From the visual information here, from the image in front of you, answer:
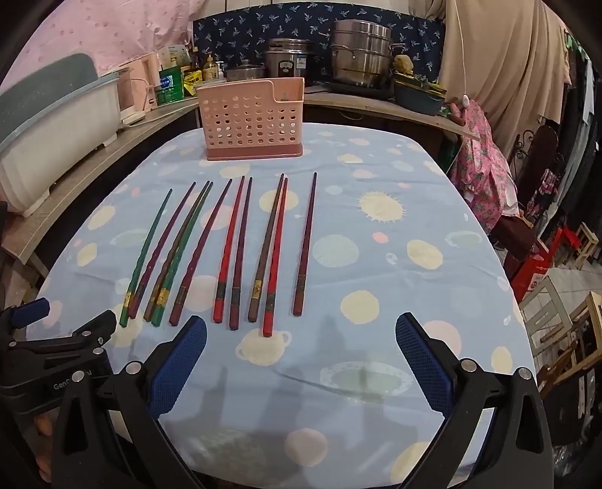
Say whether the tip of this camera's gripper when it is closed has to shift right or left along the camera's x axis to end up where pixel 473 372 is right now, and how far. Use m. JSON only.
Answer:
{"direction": "right", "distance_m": 0.059}

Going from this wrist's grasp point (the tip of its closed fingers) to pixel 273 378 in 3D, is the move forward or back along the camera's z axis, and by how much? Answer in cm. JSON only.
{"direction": "forward", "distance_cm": 2.8}

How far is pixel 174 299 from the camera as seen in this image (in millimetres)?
200

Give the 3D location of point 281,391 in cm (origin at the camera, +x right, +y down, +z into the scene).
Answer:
(-1.6, 10.2, 15.1)

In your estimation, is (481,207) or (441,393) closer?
(441,393)

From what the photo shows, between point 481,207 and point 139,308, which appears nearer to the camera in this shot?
point 139,308

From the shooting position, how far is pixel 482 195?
0.790m

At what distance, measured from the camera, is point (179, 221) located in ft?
0.910

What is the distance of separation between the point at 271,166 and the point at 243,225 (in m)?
0.154

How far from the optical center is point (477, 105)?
77.3cm

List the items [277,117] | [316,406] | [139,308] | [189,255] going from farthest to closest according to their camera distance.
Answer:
[277,117] > [189,255] > [139,308] > [316,406]

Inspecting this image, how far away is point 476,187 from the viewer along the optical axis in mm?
779

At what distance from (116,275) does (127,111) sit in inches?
25.66

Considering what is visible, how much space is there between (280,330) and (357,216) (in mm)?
172

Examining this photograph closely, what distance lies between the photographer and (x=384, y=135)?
0.524 m

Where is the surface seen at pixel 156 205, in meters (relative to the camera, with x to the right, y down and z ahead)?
(-0.224, -0.073, 0.303)

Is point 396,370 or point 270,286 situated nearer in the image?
point 396,370

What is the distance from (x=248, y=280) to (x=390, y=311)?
136 mm

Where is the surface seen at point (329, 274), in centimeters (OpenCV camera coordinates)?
(2.6, 2.1, 22.5)

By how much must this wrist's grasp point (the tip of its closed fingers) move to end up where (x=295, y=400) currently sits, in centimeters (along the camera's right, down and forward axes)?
(-0.6, 7.1, 1.7)

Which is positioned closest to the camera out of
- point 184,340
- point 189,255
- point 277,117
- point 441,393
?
point 441,393

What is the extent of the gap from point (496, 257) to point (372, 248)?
0.644ft

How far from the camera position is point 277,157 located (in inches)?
15.65

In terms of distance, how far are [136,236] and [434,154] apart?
3.570 feet

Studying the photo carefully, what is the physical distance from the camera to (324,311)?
198 millimetres

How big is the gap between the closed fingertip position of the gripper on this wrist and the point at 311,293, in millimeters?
81

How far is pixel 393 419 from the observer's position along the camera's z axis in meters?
0.132
